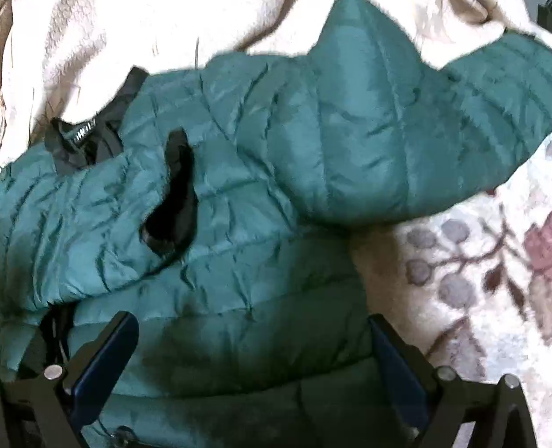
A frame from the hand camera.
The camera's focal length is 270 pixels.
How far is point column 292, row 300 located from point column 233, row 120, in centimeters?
About 14.7 centimeters.
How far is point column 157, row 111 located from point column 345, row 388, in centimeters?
About 27.1 centimeters.
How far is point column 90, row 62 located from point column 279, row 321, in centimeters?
About 40.7 centimeters.
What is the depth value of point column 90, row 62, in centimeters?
26.7 centimeters.
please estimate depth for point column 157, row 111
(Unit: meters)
It's 0.234 meters away.
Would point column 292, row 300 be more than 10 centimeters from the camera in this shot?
yes
